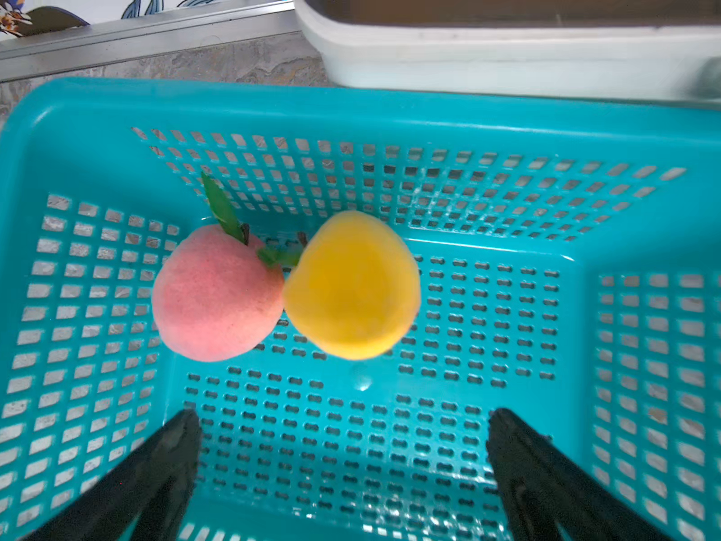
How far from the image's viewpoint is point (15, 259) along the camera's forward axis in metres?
0.13

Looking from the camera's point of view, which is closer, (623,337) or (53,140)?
(53,140)

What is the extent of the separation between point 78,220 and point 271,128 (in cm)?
11.9

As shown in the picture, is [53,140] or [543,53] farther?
[53,140]

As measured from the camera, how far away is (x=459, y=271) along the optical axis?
0.692ft

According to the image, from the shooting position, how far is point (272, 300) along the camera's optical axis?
0.17 meters

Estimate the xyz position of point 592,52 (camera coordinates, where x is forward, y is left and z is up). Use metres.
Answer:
(0.091, -0.069, 0.061)

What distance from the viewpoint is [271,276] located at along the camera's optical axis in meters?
0.17

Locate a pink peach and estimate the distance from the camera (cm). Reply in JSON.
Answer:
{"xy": [214, 295], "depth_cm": 15.2}

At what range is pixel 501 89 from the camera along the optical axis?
113mm

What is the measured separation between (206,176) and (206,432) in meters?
0.17

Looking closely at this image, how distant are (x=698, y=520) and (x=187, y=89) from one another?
28.3 cm

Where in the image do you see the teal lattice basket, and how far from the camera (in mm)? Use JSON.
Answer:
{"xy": [388, 112], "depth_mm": 117}

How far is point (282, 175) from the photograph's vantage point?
6.48 inches

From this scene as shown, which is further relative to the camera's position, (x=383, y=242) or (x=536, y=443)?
(x=383, y=242)

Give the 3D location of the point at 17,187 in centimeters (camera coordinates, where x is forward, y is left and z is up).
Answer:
(13.0, 15.9, 3.6)

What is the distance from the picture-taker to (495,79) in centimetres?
10.8

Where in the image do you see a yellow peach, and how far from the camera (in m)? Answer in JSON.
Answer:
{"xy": [351, 286], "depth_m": 0.138}

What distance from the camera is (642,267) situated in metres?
0.17

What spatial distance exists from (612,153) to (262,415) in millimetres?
234
